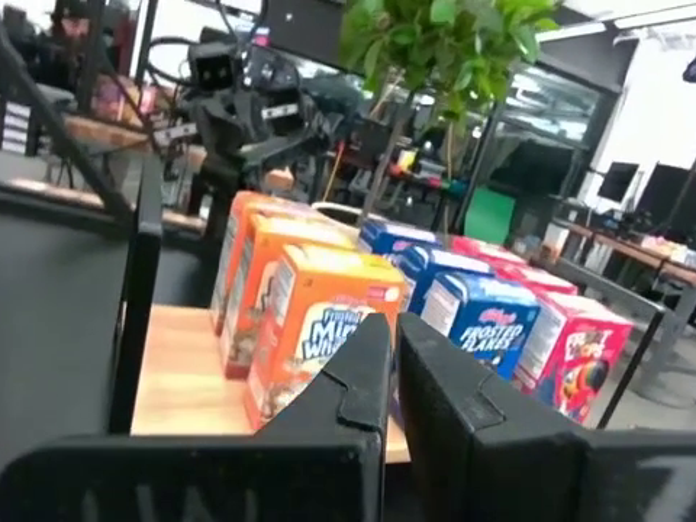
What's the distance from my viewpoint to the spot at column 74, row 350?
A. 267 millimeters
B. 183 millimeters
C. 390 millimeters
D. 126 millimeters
C. 390 millimeters
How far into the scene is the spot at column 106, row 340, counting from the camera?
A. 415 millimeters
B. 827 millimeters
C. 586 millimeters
A. 415 millimeters
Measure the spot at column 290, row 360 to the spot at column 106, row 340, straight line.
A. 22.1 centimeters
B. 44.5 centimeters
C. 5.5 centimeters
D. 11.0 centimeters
A. 22.1 centimeters
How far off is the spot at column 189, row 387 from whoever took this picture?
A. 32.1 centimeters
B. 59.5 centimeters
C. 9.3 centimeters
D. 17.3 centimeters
A. 32.1 centimeters
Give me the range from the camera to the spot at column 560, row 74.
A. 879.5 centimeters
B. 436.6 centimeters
B. 436.6 centimeters
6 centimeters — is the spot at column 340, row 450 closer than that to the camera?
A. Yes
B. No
A. Yes
